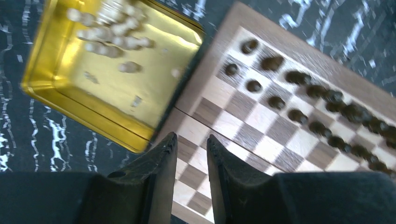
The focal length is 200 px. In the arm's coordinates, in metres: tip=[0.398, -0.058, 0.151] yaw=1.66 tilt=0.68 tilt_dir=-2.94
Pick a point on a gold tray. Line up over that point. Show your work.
Gold tray: at (70, 93)
Going straight down, the gripper lands at: (199, 110)
Offset right in the image ≈ -0.186 m
Offset up in the image ≈ 0.018 m
Image right, in the arm's axes = (cos(yaw), sin(yaw)) = (cos(1.66), sin(1.66)) = (-0.089, 0.996)
Image up, in the arm's axes = (-sin(yaw), cos(yaw)) = (-0.996, -0.089)
Move = offset right × image right + offset up × image up = -0.186 × (-0.089, 0.996) + 0.018 × (-0.996, -0.089) = (-0.001, -0.187) m
Target = tip + move = (0.398, -0.058) + (-0.001, -0.187) = (0.397, -0.245) m
Distance to move = √((-0.001)² + (-0.187)²) = 0.187 m
Lined up before the move (within 0.02 m)? 0.187 ≥ 0.02, so no
